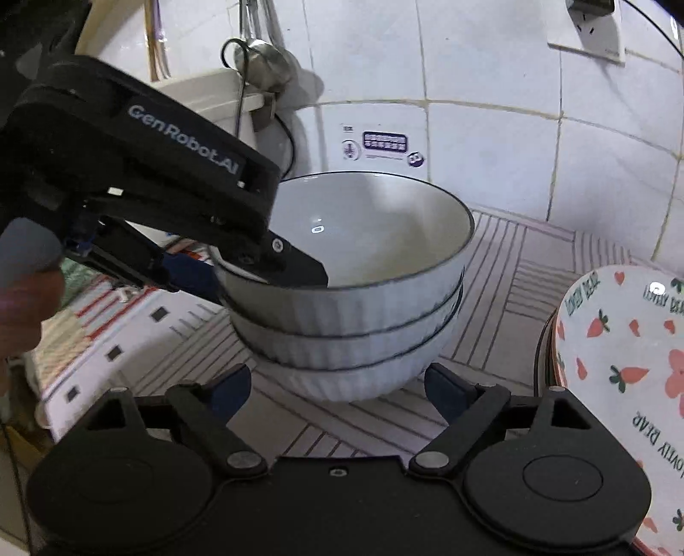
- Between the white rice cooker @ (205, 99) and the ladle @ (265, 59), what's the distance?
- 88 millimetres
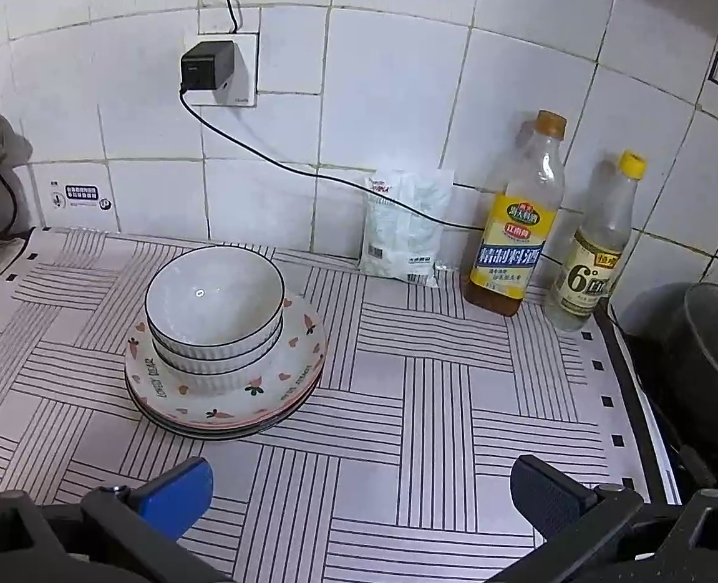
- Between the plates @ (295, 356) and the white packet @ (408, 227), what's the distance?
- 205 millimetres
